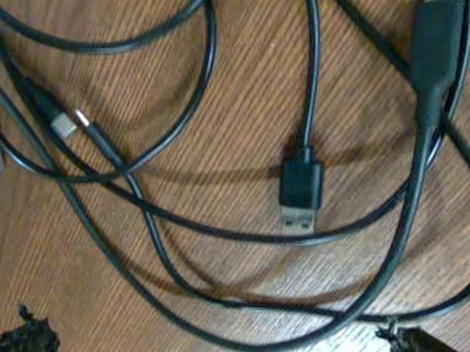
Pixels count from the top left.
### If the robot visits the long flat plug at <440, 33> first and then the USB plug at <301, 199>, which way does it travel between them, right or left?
left

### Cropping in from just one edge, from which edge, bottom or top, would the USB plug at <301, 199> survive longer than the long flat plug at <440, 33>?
top

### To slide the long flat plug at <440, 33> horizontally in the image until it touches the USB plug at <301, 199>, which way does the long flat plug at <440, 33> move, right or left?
left

